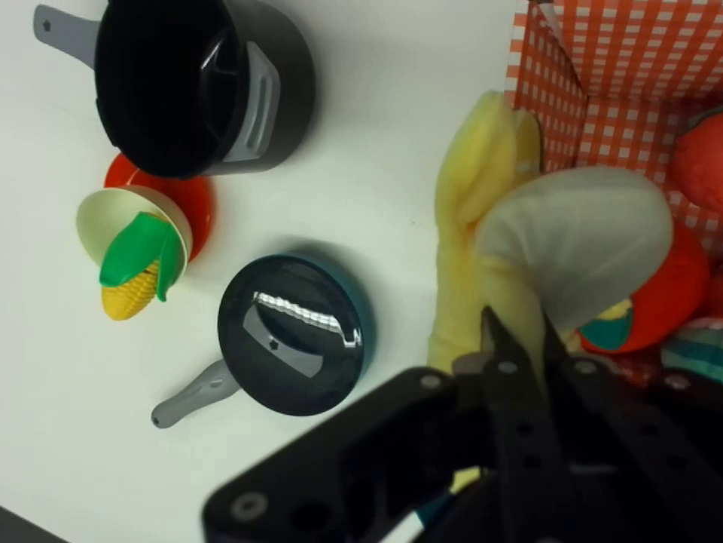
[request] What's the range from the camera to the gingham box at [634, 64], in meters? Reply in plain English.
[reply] The estimated depth of the gingham box at [634, 64] from the camera is 0.260 m.
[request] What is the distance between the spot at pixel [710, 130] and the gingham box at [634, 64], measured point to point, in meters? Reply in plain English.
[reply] The spot at pixel [710, 130] and the gingham box at [634, 64] are 0.049 m apart.
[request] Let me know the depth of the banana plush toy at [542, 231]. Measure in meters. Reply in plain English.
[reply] The banana plush toy at [542, 231] appears at a camera distance of 0.148 m.
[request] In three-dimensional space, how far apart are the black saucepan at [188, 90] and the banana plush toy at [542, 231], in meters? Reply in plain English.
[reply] The 3D distance between the black saucepan at [188, 90] and the banana plush toy at [542, 231] comes to 0.321 m.
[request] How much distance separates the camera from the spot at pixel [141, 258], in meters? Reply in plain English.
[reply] The spot at pixel [141, 258] is at a depth of 0.393 m.
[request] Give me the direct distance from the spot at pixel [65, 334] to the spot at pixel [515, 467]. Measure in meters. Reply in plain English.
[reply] The direct distance between the spot at pixel [65, 334] and the spot at pixel [515, 467] works out to 0.516 m.
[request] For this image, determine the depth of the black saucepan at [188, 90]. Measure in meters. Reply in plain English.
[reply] The picture puts the black saucepan at [188, 90] at a depth of 0.396 m.
